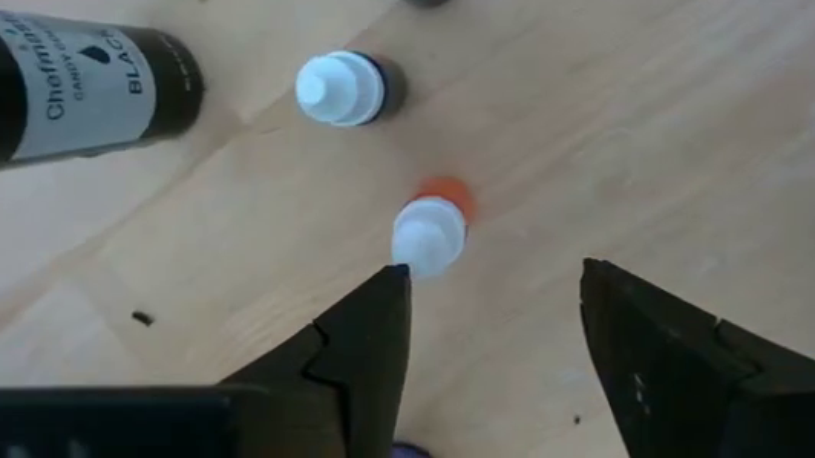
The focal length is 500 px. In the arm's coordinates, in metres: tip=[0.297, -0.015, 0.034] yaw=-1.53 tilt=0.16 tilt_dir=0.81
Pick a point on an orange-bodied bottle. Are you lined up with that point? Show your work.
Orange-bodied bottle: pixel (429, 232)
Going straight down, the gripper lands at: (494, 218)
Offset right in the picture ≈ -0.014 m
Offset up in the picture ≈ 0.009 m, ignoring height (the point only appears below the landing spot because of the viewpoint)
Picture right, in the arm's axes = (cos(yaw), sin(yaw)) = (cos(-1.53), sin(-1.53)) = (0.041, -0.999)
Picture up, in the arm's axes = (-sin(yaw), cos(yaw)) = (0.999, 0.041)
Move = offset right × picture right + offset up × picture up = -0.014 × (0.041, -0.999) + 0.009 × (0.999, 0.041) = (0.008, 0.014) m
New position = tip + move = (0.297, -0.015) + (0.008, 0.014) = (0.305, -0.001) m
Length of the move = √(0.008² + 0.014²) = 0.016 m
Lined up (within 0.02 m)? 0.016 < 0.02, so yes
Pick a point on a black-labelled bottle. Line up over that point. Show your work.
Black-labelled bottle: pixel (65, 81)
Going straight down, the gripper lands at: (494, 218)
Offset right in the picture ≈ -0.092 m
Offset up in the picture ≈ 0.042 m
Picture right, in the arm's axes = (cos(yaw), sin(yaw)) = (cos(-1.53), sin(-1.53)) = (0.041, -0.999)
Picture up, in the arm's axes = (-sin(yaw), cos(yaw)) = (0.999, 0.041)
Move = offset right × picture right + offset up × picture up = -0.092 × (0.041, -0.999) + 0.042 × (0.999, 0.041) = (0.038, 0.094) m
New position = tip + move = (0.297, -0.015) + (0.038, 0.094) = (0.335, 0.079) m
Length of the move = √(0.038² + 0.094²) = 0.101 m
Lined up before moving (within 0.02 m)? 0.101 ≥ 0.02, so no
